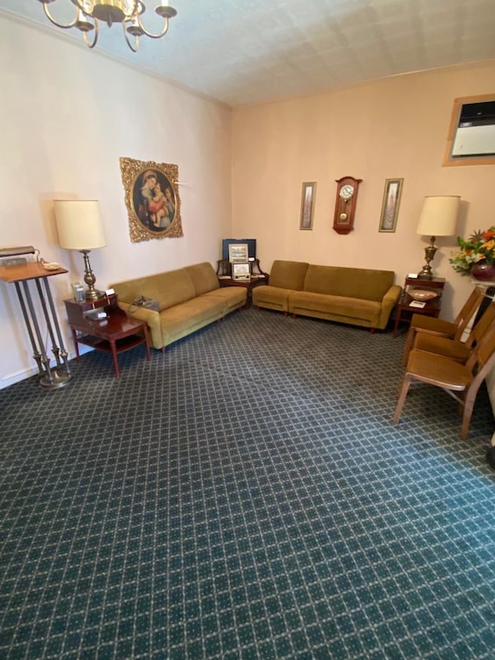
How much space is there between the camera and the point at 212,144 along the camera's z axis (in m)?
4.62

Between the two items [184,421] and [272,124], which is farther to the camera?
[272,124]

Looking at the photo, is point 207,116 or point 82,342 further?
point 207,116

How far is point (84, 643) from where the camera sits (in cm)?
120

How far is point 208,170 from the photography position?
4.65m

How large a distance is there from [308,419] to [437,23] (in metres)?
3.41

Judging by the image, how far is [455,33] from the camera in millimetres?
2756

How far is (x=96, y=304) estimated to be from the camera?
307cm

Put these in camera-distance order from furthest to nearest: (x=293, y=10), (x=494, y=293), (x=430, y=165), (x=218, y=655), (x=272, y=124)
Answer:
(x=272, y=124), (x=430, y=165), (x=494, y=293), (x=293, y=10), (x=218, y=655)

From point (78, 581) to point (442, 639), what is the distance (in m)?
1.54

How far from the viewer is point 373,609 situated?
1348mm

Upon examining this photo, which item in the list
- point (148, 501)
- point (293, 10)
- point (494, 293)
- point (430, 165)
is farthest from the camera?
point (430, 165)

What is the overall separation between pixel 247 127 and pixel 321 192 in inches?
62.5

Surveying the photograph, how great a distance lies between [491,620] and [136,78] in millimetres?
4926

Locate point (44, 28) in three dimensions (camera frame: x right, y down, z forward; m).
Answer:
(-1.69, -2.50, 2.50)

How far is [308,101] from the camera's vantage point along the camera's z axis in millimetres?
4278

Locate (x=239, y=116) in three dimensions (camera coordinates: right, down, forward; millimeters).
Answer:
(-143, -3339, 4833)

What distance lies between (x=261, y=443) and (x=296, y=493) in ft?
1.46

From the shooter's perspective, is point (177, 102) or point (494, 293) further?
point (177, 102)

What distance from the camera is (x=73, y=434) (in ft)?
7.44

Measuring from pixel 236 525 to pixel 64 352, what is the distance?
91.6 inches

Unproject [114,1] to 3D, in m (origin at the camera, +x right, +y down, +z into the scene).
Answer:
(-0.62, -1.53, 1.41)

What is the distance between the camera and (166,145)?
152 inches
